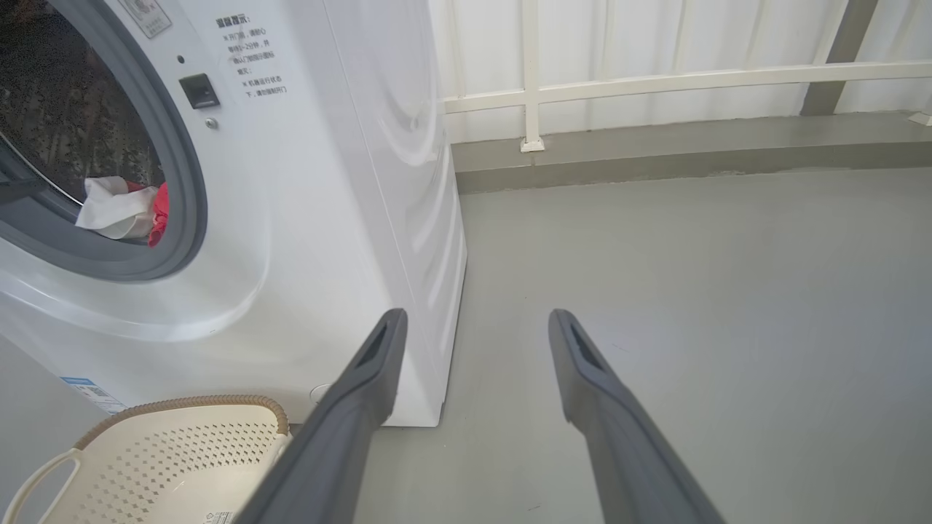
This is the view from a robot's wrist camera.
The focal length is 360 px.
(1) Width across the white cloth, please.
Solution: 2.9 inches
(2) Check which of the white railing and the white cloth is farther from the camera.
Solution: the white railing
(3) Quick one: depth of the washing machine?
Solution: 8.4 inches
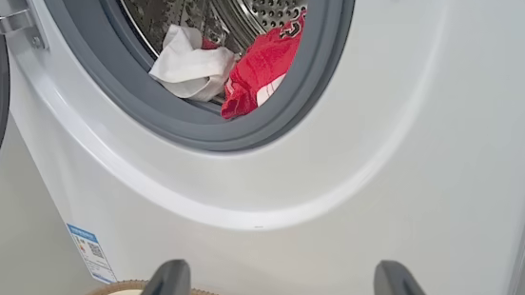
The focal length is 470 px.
(4) Quick one: depth of the red garment at 256,76?
Solution: 16.9 inches
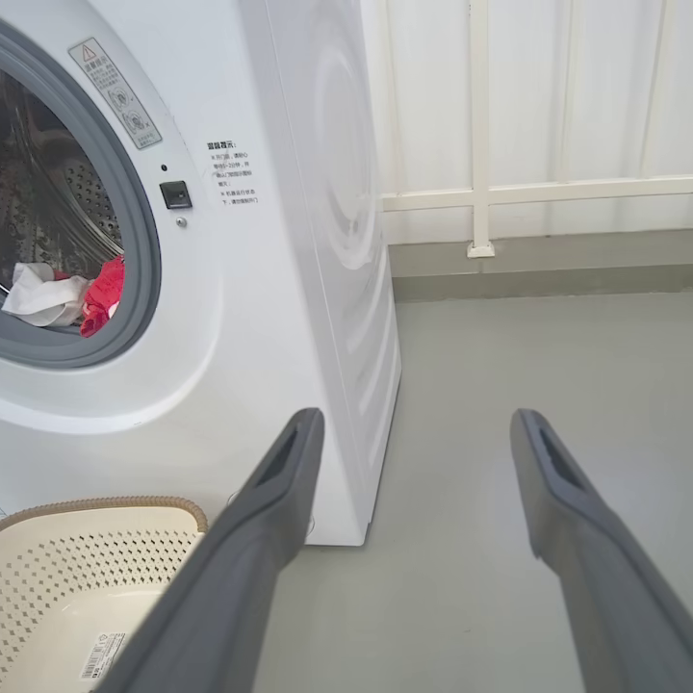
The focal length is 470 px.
(5) Quick one: depth of the white cloth?
Solution: 20.0 inches
